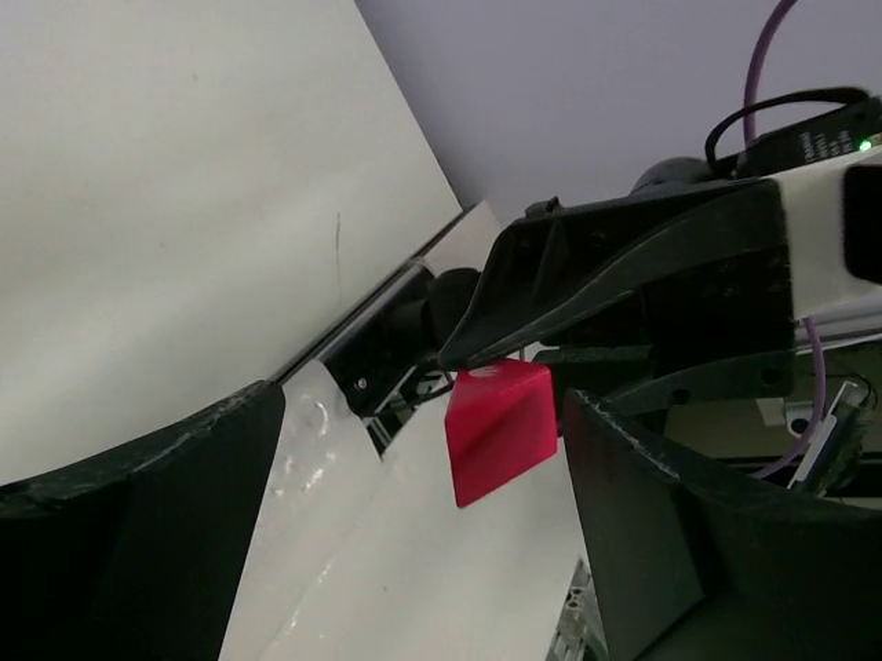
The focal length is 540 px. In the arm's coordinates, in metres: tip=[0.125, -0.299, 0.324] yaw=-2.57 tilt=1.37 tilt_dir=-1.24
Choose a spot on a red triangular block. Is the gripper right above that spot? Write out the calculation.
Red triangular block: pixel (500, 420)
Where the gripper would land: (49, 474)
Offset right in the image ≈ 0.023 m
Offset up in the image ≈ -0.004 m
Image right, in the arm's axes = (cos(yaw), sin(yaw)) = (cos(-2.57), sin(-2.57)) = (-0.841, -0.541)
Image up, in the arm's axes = (-sin(yaw), cos(yaw)) = (0.541, -0.841)
Move = offset right × image right + offset up × image up = 0.023 × (-0.841, -0.541) + (-0.004) × (0.541, -0.841) = (-0.022, -0.009) m
New position = tip + move = (0.125, -0.299) + (-0.022, -0.009) = (0.103, -0.308) m
Distance to move = √((-0.022)² + (-0.009)²) = 0.024 m
Lined up (within 0.02 m)? 0.024 ≥ 0.02, so no
